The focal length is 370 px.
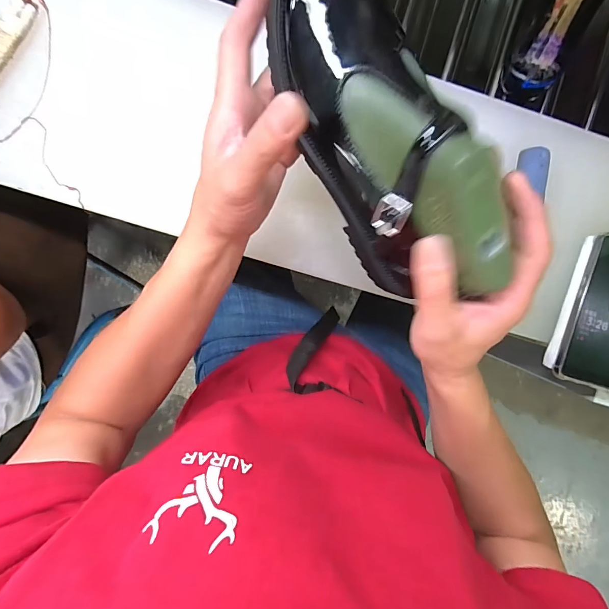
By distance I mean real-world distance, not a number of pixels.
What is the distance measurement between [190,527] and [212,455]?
0.054 m

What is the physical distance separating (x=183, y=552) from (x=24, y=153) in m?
0.392

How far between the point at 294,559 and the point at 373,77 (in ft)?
0.923

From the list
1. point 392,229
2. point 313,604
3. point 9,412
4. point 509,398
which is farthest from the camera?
point 509,398

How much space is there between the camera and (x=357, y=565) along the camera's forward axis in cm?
21.2

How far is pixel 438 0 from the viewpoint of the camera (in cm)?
61.5

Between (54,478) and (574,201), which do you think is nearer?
(54,478)

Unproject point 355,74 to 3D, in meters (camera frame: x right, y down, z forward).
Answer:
(0.033, -0.142, 0.223)

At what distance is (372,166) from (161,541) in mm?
248

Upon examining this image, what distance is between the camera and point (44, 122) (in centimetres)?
38.4

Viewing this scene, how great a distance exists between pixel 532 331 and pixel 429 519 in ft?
0.877

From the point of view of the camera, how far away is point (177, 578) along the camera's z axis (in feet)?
0.631

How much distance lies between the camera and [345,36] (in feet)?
0.730

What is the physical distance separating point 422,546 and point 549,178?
0.375m

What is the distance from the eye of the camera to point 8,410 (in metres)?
0.526

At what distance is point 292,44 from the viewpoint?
232 millimetres

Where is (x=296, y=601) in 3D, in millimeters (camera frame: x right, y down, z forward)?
(-2, 146, 188)

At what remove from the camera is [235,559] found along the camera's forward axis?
205 mm

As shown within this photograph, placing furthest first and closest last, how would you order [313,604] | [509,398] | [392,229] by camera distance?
[509,398], [392,229], [313,604]

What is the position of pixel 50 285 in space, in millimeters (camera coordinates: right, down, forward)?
(-362, -29, 562)

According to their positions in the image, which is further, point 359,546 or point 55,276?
point 55,276

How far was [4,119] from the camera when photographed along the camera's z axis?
1.254ft

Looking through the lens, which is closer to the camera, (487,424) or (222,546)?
(222,546)
